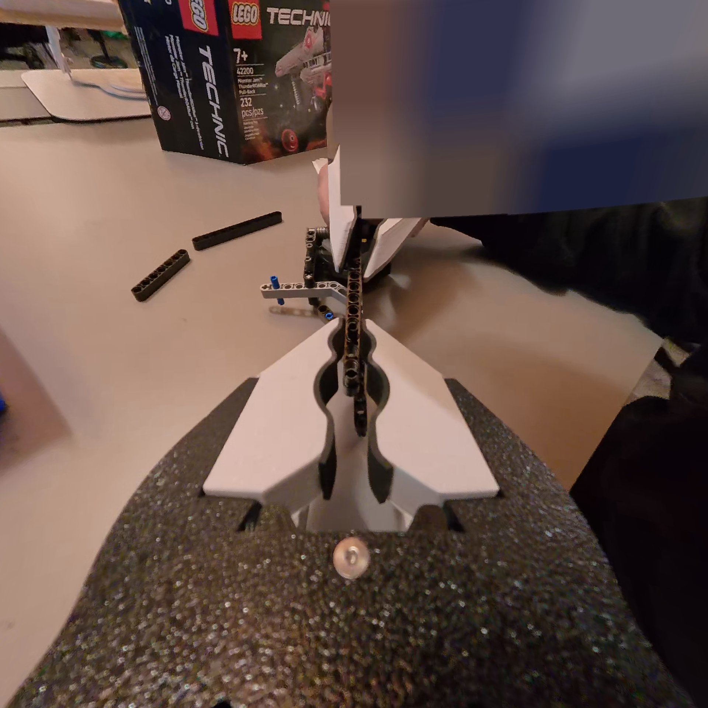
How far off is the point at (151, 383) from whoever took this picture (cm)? 18 centimetres
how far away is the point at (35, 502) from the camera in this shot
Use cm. 14 centimetres
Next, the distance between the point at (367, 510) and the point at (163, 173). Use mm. 369 millimetres
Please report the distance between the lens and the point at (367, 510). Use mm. 154 millimetres
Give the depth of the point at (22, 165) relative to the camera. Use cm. 28 centimetres
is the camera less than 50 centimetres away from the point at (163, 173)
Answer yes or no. Yes
